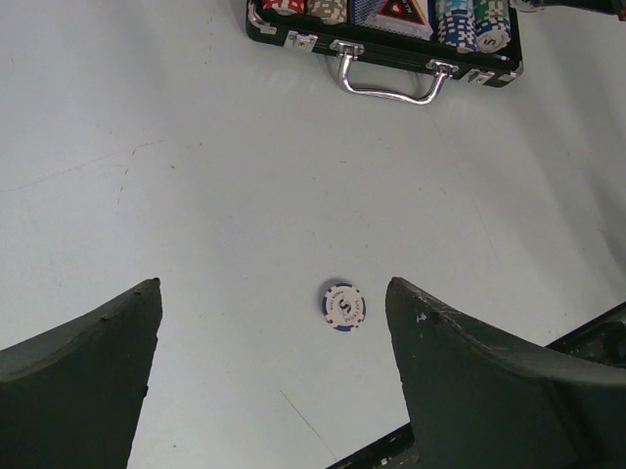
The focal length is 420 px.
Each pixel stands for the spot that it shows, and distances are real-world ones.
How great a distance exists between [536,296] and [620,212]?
16.9cm

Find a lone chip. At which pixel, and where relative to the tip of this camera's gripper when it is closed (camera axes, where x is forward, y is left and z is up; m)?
[342, 306], offset (0.229, -0.040, -0.044)

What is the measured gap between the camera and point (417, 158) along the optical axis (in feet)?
1.448

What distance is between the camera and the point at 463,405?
3.59 inches

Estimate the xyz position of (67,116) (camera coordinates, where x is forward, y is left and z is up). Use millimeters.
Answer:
(336, 207, 99)

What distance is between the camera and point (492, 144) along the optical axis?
47.8 centimetres

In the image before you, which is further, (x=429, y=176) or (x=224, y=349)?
(x=429, y=176)

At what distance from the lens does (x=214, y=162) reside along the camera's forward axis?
1.215 feet

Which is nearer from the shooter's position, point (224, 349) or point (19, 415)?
point (19, 415)

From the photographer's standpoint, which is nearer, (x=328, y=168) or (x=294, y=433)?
(x=294, y=433)

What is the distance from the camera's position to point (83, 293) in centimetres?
31.3

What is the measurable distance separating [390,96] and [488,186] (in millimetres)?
142

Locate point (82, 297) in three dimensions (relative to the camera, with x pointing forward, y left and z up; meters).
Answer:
(0.313, 0.180, -0.049)

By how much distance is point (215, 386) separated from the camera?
13.07 inches

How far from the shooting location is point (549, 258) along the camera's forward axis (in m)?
0.470

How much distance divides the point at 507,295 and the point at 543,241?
0.080m

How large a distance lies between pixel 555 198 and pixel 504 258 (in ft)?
0.343

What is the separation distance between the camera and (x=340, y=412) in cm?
36.1
